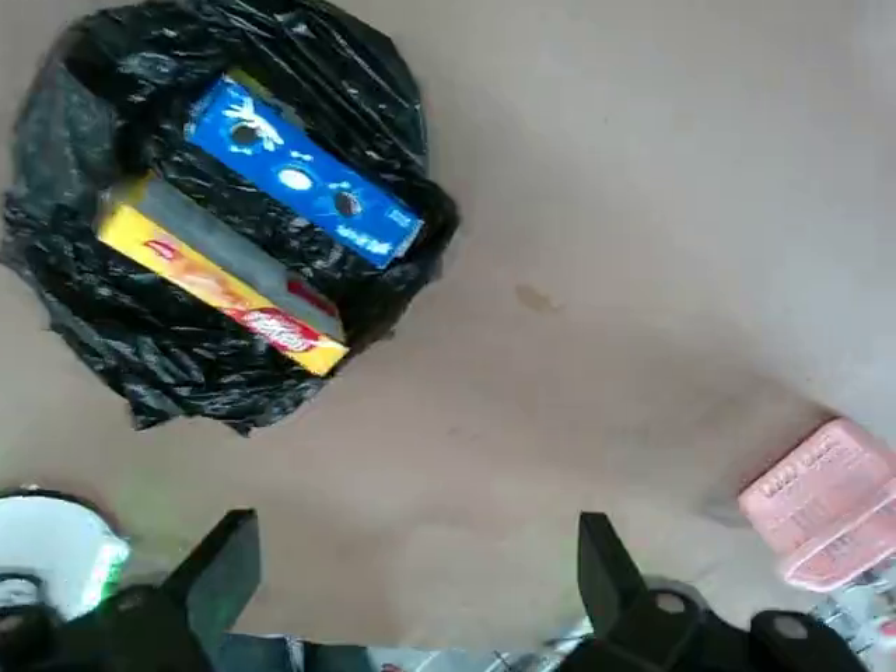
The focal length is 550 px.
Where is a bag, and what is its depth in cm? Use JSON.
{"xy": [223, 210], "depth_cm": 46.2}
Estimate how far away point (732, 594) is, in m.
1.245
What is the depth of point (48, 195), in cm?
38.9
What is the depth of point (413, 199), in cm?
45.1
